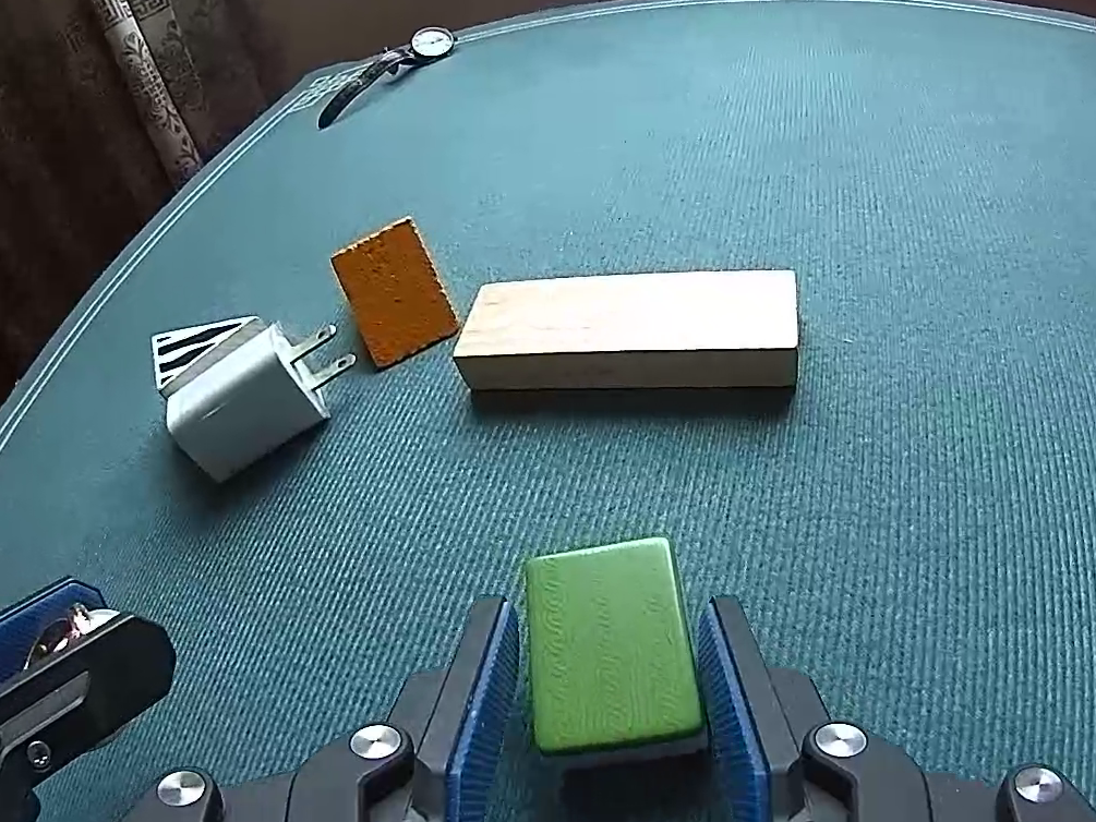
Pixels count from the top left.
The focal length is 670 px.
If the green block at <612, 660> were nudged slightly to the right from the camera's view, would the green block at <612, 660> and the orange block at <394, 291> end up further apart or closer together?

further apart

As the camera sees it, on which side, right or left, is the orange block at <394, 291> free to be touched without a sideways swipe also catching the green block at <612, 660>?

left

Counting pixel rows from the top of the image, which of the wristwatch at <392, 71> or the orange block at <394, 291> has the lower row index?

the wristwatch

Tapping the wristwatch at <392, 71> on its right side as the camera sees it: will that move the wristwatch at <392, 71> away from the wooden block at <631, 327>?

yes

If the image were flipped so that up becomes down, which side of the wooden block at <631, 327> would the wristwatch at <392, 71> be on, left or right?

left

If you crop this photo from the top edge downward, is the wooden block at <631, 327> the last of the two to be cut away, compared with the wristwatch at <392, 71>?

yes

